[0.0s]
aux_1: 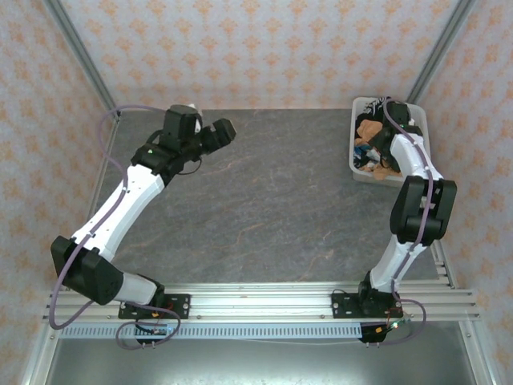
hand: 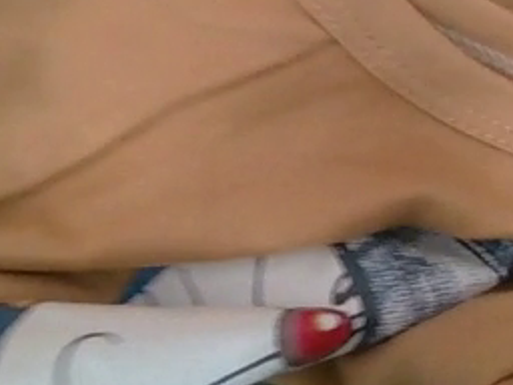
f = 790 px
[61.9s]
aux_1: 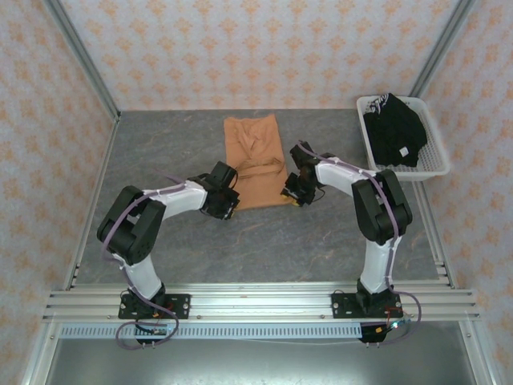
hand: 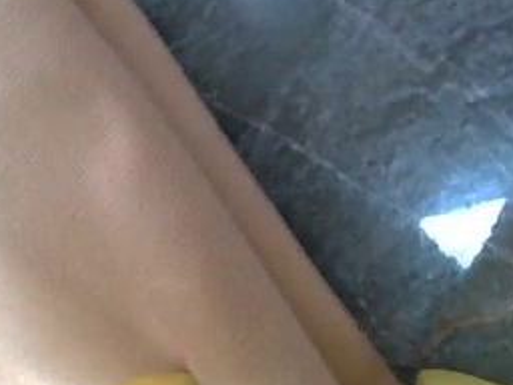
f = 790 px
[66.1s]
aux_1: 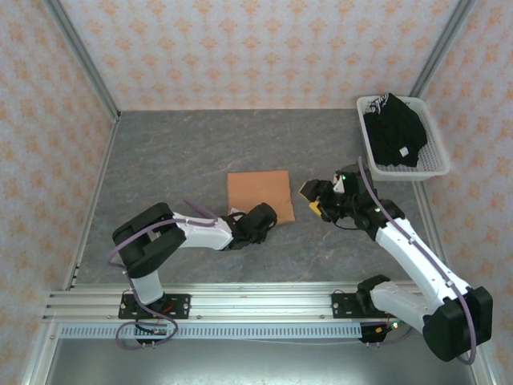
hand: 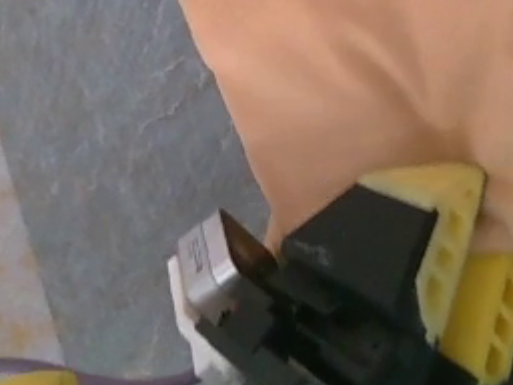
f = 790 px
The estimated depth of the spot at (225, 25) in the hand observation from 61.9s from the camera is 78 millimetres.
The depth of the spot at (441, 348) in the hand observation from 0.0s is 147 millimetres.
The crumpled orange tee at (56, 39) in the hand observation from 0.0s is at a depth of 144 millimetres.
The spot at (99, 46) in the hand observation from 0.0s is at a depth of 144 millimetres.
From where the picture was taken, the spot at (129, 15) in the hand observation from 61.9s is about 80 millimetres away.
